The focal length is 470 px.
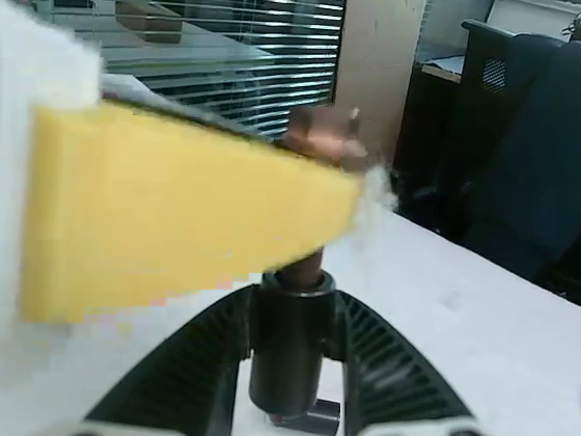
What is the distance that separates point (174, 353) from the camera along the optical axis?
0.099 metres

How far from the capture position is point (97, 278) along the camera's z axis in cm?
6.6

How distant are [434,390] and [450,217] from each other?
52.7 centimetres

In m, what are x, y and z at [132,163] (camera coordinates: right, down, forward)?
(-0.022, -0.007, 0.066)

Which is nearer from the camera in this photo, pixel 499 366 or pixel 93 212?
pixel 93 212

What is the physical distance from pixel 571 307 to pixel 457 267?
10.4cm

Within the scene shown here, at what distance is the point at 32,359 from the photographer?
26.1cm

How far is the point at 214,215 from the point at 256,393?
71 mm

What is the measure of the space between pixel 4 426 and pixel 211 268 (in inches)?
8.26

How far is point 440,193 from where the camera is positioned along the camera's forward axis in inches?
25.91

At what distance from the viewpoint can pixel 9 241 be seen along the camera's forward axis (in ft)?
0.203

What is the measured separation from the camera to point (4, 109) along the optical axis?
0.059m

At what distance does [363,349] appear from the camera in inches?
3.97

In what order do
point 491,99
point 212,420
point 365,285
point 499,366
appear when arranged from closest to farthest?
1. point 212,420
2. point 499,366
3. point 365,285
4. point 491,99

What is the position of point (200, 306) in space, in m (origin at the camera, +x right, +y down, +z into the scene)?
(-0.062, 0.061, 0.324)

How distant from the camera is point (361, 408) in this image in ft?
0.270

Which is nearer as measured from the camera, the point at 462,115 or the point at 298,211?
the point at 298,211

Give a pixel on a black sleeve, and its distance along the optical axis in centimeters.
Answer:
[291, 337], 11.7 centimeters
